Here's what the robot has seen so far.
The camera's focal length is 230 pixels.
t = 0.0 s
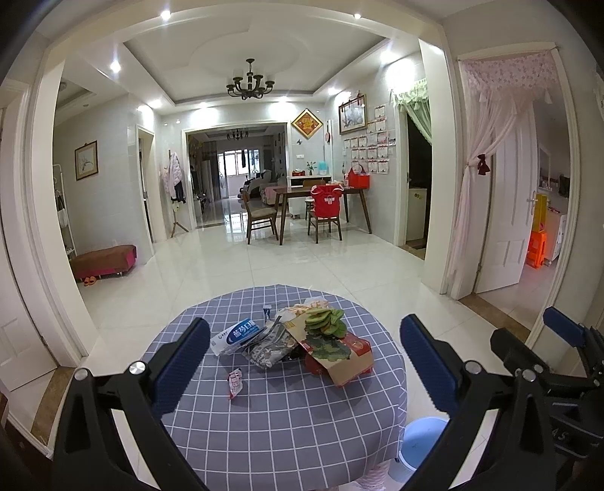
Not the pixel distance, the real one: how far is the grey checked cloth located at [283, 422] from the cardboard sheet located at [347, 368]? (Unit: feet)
That's roughly 0.5 ft.
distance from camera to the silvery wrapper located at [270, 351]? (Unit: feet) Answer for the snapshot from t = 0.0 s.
The depth is 1.3 ft.
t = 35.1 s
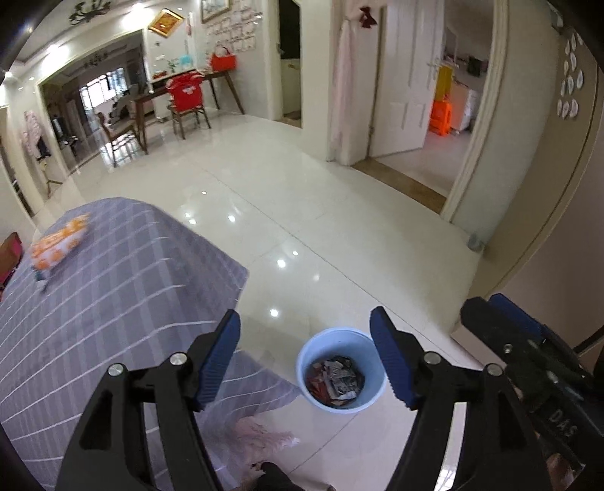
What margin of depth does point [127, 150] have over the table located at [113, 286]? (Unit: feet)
About 7.0 ft.
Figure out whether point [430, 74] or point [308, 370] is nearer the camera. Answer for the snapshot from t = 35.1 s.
Pretty sure it's point [308, 370].
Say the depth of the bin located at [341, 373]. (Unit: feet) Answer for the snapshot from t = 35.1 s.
Approximately 2.3 ft.
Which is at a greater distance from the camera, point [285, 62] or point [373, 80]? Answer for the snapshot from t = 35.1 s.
The farther one is point [285, 62].
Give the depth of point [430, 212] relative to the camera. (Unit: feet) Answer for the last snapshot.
4.4 ft from the camera.
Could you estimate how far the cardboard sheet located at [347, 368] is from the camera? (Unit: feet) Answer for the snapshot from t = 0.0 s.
1.1 ft, roughly.
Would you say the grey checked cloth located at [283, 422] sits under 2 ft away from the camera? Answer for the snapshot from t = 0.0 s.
yep
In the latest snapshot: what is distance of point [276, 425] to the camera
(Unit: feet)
The camera is 2.1 ft from point [276, 425].
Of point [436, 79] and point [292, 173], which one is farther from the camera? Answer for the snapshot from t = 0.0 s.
Point [292, 173], by depth.
